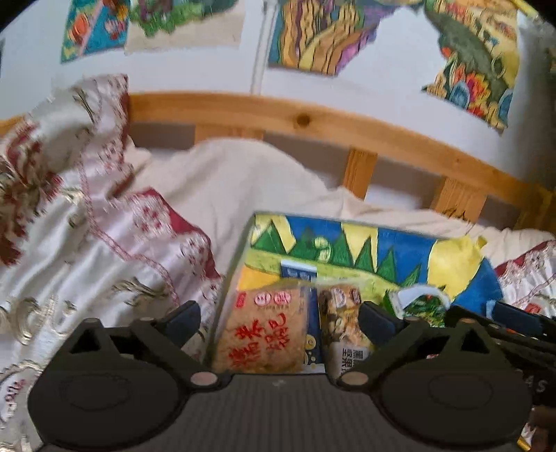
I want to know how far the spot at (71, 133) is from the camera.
roughly 21.7 centimeters
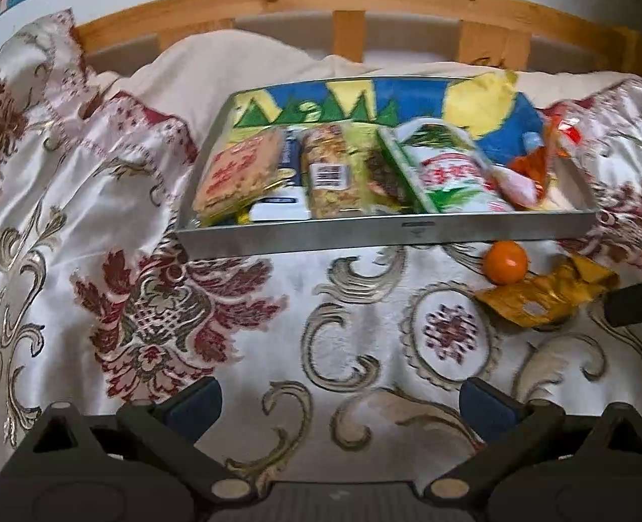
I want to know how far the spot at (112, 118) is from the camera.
roughly 33.5 centimeters
